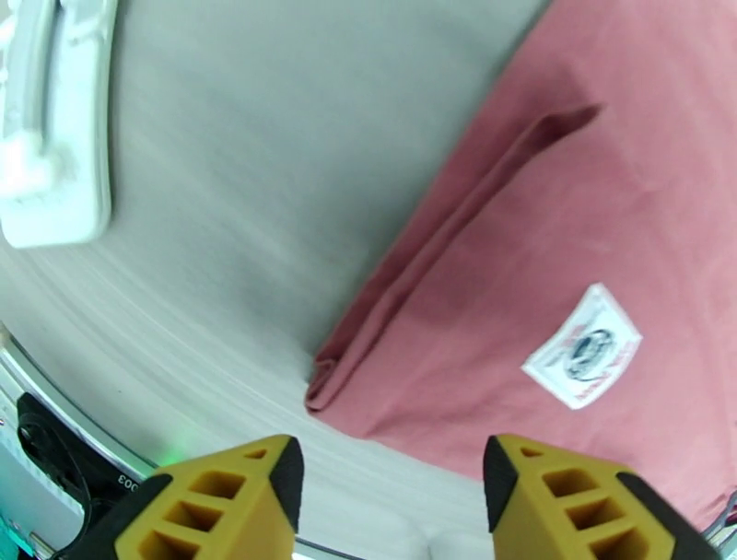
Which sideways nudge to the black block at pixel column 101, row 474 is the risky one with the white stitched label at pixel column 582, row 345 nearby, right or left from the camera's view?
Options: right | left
right
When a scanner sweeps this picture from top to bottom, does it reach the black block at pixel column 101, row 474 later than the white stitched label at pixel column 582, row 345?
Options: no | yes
yes
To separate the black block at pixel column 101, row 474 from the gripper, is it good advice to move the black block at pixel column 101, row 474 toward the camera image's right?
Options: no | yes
no
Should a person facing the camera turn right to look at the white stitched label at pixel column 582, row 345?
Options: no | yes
no
